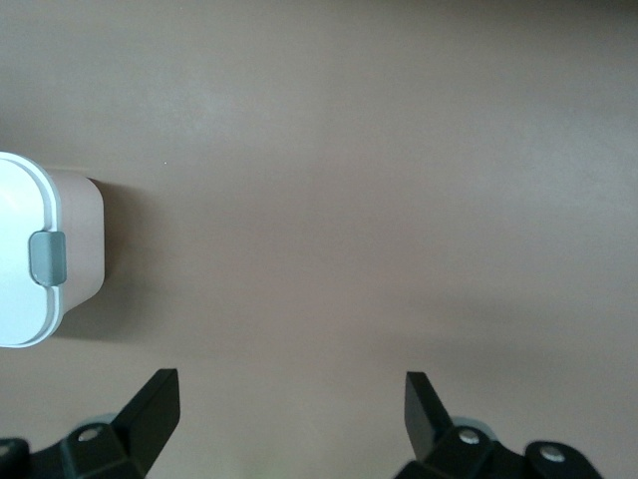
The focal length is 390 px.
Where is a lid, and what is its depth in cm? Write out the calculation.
Pixel: (32, 241)
Opposite edges: (32, 162), (32, 343)
Size in pixels = 343 - 162 = 181 px
True size: about 22.4 cm
Distance from the camera = focal length * true size / size in pixels = 390 * 22.4 / 181 = 48.3 cm
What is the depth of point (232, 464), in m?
0.646
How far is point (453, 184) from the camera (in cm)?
56.3
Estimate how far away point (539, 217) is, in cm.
56.4
